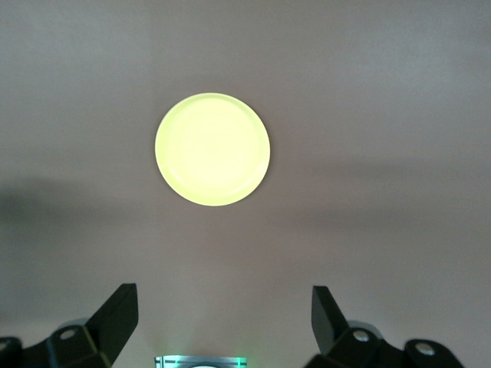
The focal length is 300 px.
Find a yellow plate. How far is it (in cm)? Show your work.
Pixel: (212, 142)
Edge pixels: (155, 149), (269, 149)
Size in pixels = 269 - 155 = 114 px
True size: about 18.6 cm
Depth = focal length * true size / size in pixels = 300 * 18.6 / 114 = 48.9 cm
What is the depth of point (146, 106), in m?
0.48
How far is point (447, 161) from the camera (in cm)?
51.2
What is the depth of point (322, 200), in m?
0.53
